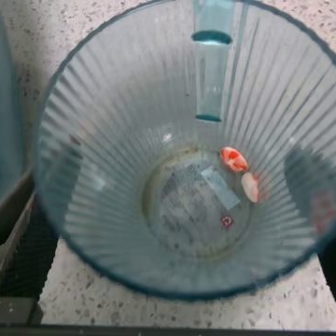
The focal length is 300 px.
Input: How far away from the viewer does point <4, 133> sit?
Output: ~133 mm
Input: How far away from the viewer does point <34, 100> sit?
Output: ~205 mm
Input: How far away from the viewer does point <26, 149> sit?
Output: ~190 mm
Input: How far away from the viewer does point <44, 43> sit?
Output: ~219 mm
Input: How far away from the viewer does point <167, 316> sit?
Output: ~161 mm
